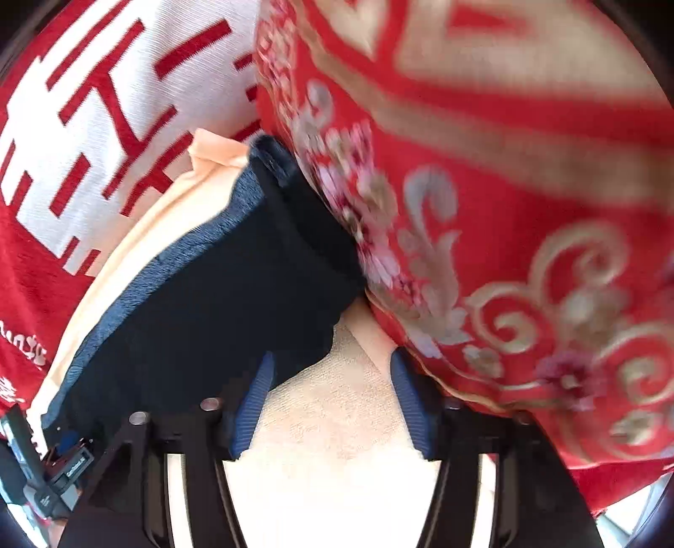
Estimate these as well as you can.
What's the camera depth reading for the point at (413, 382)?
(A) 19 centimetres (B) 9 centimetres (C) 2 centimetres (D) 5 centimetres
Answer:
B
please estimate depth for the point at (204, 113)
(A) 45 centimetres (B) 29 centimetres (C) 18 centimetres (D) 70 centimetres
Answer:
C
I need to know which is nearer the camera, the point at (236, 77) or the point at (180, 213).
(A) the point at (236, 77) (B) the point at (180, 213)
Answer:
A
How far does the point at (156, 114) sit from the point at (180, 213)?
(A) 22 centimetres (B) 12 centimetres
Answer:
B
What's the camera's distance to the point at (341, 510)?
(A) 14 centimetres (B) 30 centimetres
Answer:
A
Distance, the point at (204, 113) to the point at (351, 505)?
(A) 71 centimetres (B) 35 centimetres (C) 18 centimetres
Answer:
B
